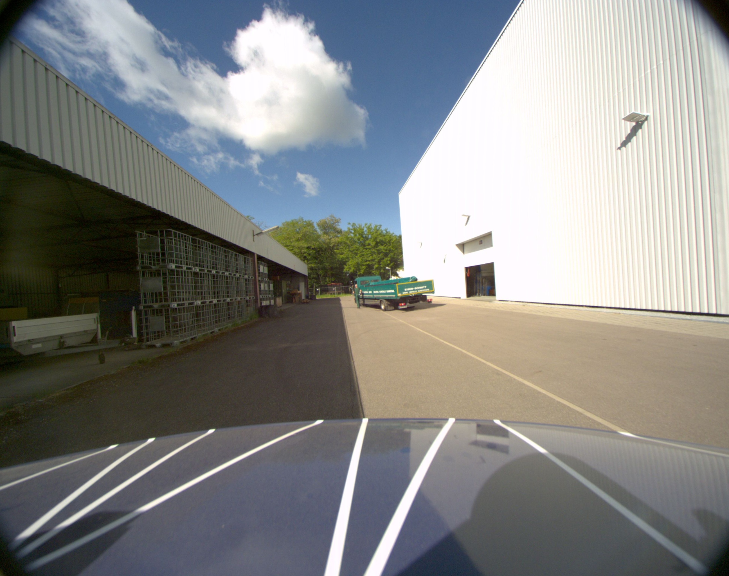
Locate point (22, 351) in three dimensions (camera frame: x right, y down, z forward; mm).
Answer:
(-6877, 1216, 5121)

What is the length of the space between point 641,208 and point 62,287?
31256mm

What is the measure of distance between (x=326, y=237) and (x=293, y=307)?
119ft

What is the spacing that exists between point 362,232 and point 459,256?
34.3 meters

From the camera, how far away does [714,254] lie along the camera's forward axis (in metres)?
6.47

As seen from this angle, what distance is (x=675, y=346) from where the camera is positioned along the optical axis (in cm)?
526

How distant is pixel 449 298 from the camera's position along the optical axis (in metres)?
22.4

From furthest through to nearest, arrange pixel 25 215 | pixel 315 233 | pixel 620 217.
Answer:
pixel 315 233 > pixel 25 215 > pixel 620 217

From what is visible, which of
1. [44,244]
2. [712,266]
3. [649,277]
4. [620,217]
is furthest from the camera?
[44,244]

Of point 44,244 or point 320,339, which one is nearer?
point 320,339

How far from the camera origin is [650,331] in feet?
21.3

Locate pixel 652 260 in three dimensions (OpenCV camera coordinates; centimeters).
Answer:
(868, -92, 775)

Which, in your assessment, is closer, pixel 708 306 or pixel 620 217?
pixel 708 306

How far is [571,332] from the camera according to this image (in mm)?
7242

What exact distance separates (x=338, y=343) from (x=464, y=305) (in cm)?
1106

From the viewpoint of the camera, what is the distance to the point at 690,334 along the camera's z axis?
5956 mm

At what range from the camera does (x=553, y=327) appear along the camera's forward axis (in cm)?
789

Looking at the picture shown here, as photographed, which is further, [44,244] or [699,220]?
[44,244]

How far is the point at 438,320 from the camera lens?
11549mm

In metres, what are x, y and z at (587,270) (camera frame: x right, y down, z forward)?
(8.49, -0.78, 9.79)

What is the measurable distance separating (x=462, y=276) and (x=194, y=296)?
58.8 feet

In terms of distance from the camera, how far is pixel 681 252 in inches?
279

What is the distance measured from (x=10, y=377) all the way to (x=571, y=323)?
14.9 m
